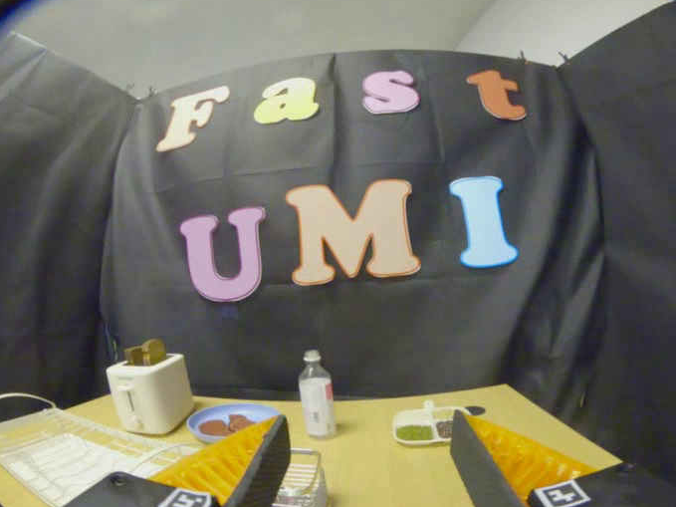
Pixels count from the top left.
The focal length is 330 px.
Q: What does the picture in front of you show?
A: It shows a light wooden table holding a white appliance, a blue plate of brown food, a bottle, a divided dish and wire racks, with large colourful letters on a black cloth behind and two orange gripper fingers in front.
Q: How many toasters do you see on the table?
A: There is one toaster on the table.
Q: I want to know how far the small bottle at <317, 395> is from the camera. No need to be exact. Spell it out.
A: Twenty-one inches.
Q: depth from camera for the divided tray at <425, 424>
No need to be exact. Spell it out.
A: Twenty inches.
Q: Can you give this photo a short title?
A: Breakfast items on a table
